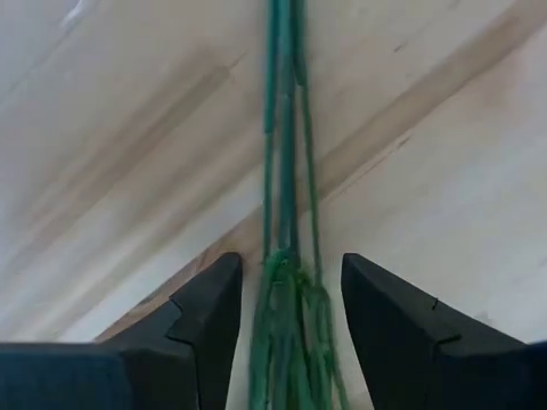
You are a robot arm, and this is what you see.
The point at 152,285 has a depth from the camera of 100 millimeters.
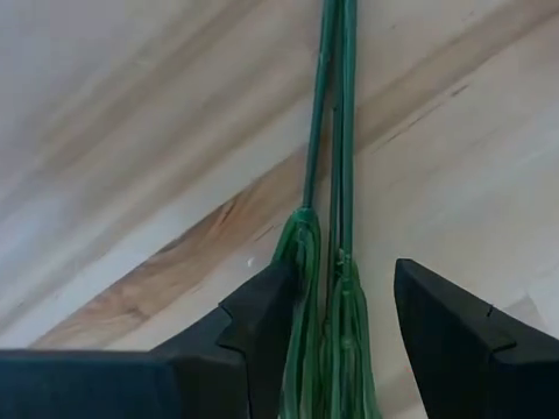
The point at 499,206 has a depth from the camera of 109 millimeters.
